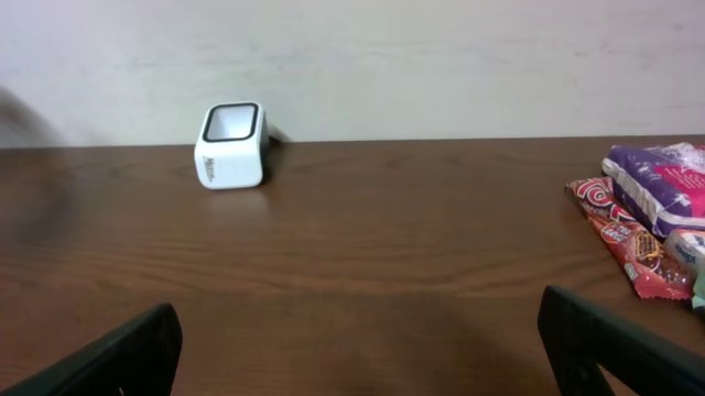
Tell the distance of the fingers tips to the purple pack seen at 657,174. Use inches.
about 15.9 in
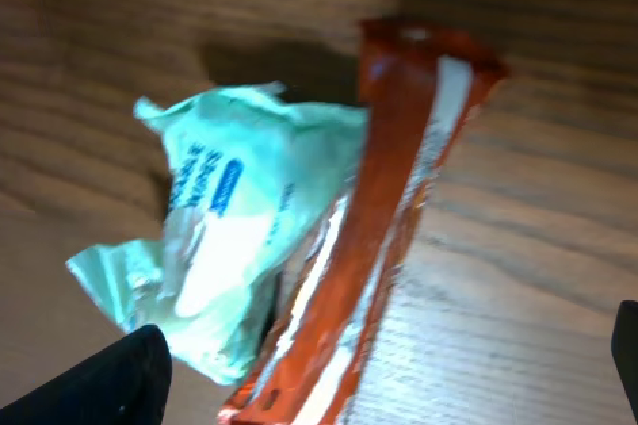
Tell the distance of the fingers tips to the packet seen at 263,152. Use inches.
about 2.7 in
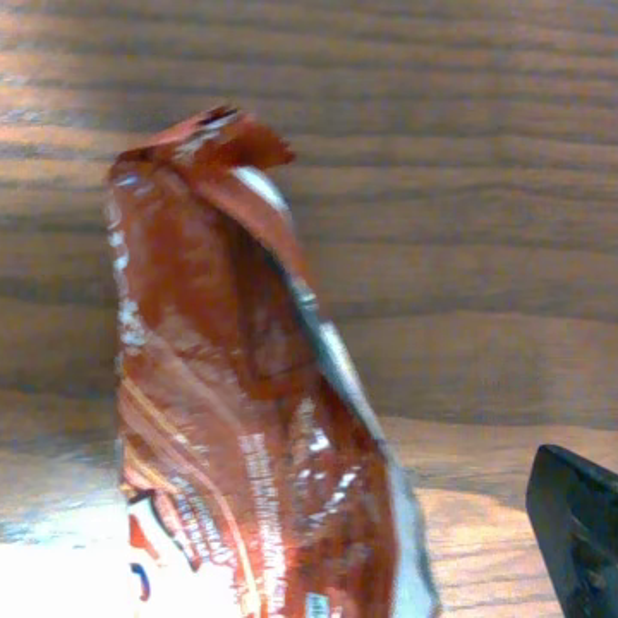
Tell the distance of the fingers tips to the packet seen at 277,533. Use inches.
about 0.3 in
